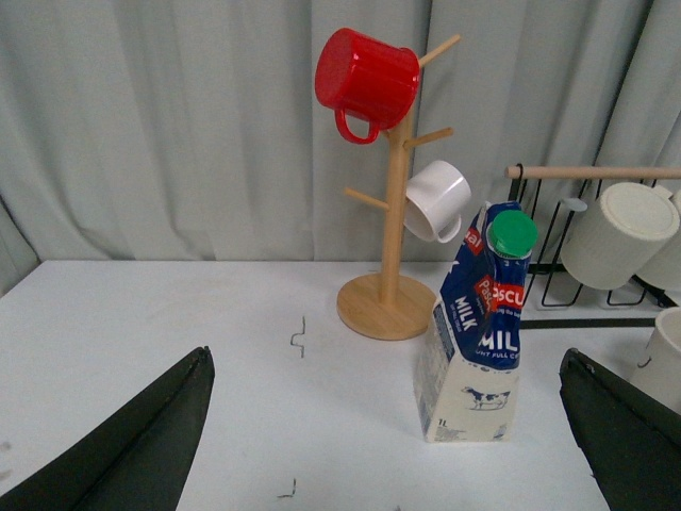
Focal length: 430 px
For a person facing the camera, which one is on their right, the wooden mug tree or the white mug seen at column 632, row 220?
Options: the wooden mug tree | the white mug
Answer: the wooden mug tree
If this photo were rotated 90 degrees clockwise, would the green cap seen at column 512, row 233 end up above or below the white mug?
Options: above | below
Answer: above
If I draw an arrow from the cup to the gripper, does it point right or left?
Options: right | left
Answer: left
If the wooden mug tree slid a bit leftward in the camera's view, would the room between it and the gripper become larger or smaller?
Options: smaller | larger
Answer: smaller
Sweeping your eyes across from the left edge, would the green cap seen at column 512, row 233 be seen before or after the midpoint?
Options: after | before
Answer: after
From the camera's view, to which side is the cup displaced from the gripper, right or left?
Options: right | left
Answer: right
